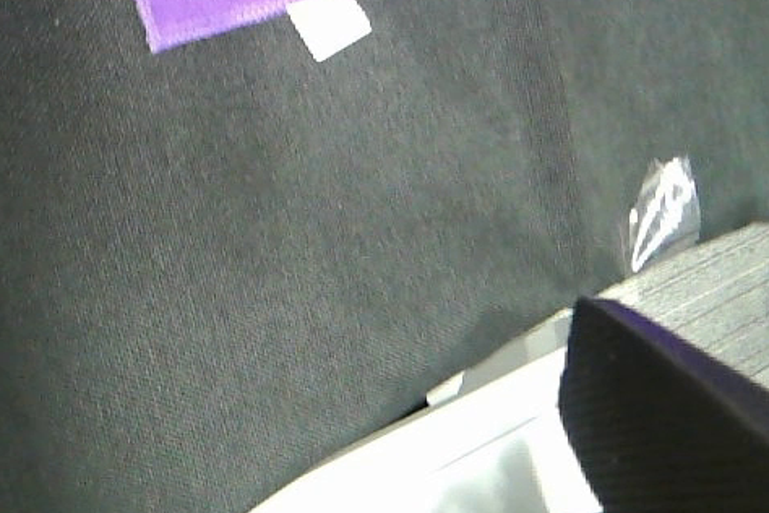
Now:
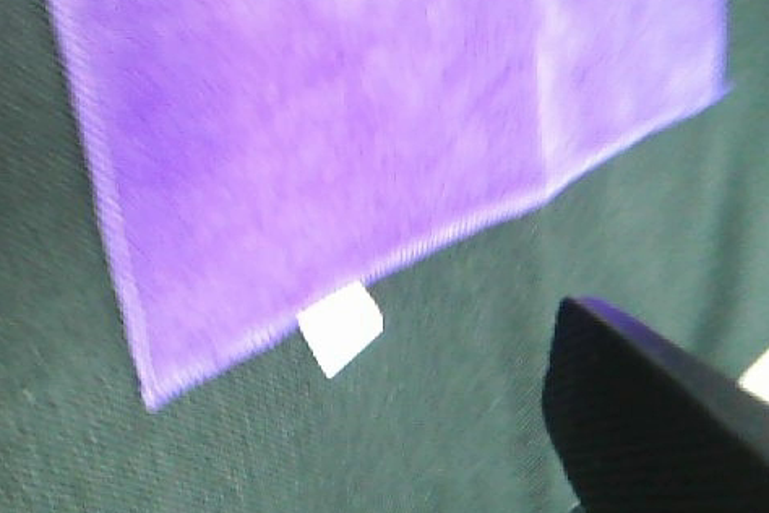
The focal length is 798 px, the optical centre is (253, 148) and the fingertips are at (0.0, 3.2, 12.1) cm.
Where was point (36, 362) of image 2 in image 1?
out of view
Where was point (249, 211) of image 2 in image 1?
out of view
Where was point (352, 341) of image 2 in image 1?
[341, 37]
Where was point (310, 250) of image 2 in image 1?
out of view
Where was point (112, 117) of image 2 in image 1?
out of view
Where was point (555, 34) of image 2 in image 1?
out of view
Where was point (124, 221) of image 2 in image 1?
out of view
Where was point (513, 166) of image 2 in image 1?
out of view
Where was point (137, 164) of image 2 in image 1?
out of view
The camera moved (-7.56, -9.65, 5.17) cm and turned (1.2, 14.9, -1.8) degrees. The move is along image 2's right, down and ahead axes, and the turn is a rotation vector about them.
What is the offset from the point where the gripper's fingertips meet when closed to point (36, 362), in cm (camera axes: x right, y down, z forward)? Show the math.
In image 1: out of view, so can't triangulate
Estimated depth ≈ 18.3 cm
Right of the camera = (x − centre x) × depth / focal length = (36 − 253) × 18.3 / 798 = -5.0 cm
Down from the camera = (y − centre y) × depth / focal length = (362 − 148) × 18.3 / 798 = 4.9 cm
From the fingertips = (right, down, depth) − fingertips = (-5.0, 4.9, 18.3) − (0.0, 3.2, 12.1) = (-5.0, 1.7, 6.2) cm
Would the fingertips close on that exact spot? no
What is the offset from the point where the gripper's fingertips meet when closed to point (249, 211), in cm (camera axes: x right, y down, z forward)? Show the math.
In image 1: out of view, so can't triangulate
Estimated depth ≈ 22.0 cm
Right of the camera = (x − centre x) × depth / focal length = (249 − 253) × 22.0 / 798 = -0.1 cm
Down from the camera = (y − centre y) × depth / focal length = (211 − 148) × 22.0 / 798 = 1.7 cm
From the fingertips = (right, down, depth) − fingertips = (-0.1, 1.7, 22.0) − (0.0, 3.2, 12.1) = (-0.1, -1.5, 9.9) cm
Would the fingertips close on that exact spot? no
